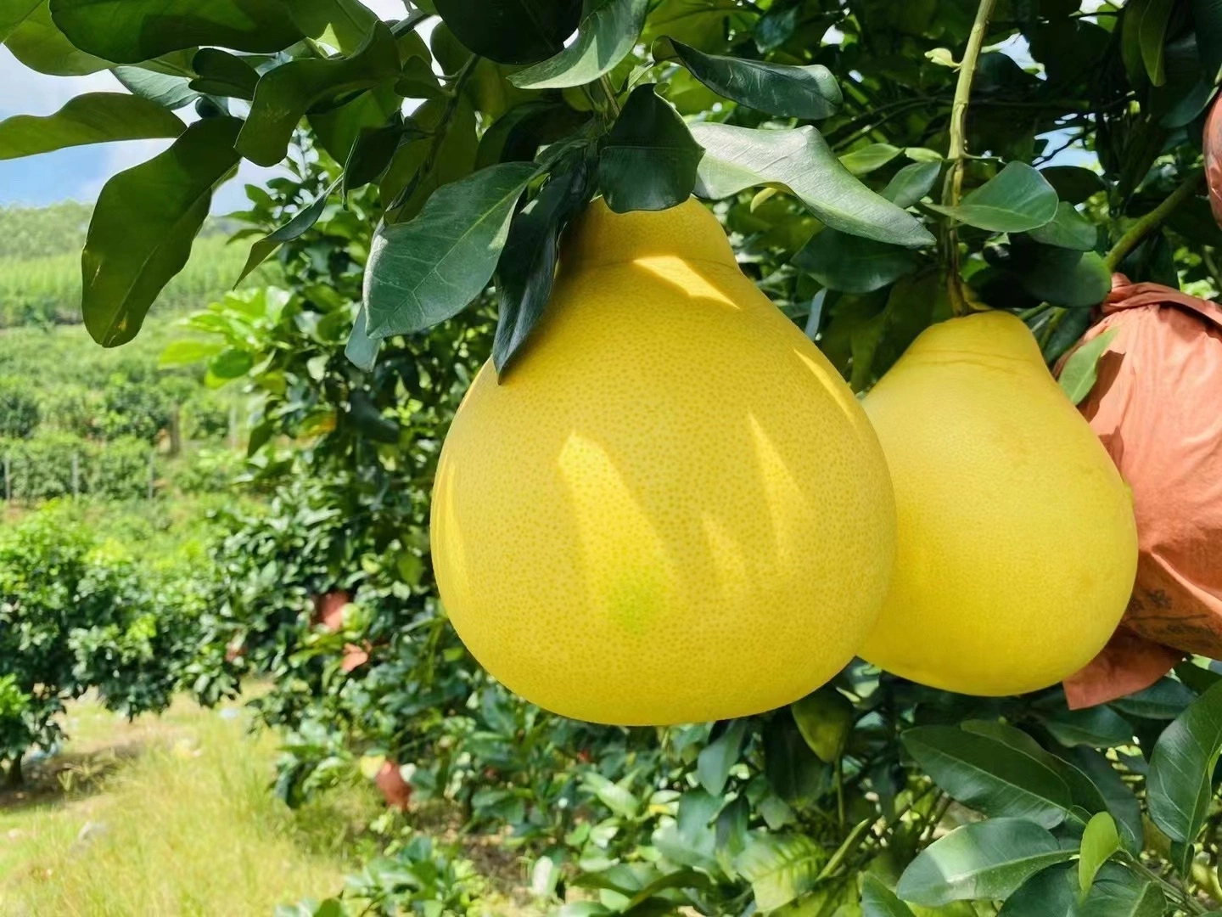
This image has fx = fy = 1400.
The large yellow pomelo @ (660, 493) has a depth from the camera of 0.491 m.
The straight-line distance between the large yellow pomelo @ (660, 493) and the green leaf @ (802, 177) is 0.121 m.
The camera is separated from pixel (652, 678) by 0.500 m.
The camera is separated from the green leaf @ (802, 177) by 0.492 m.
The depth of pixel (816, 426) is 0.519 m.
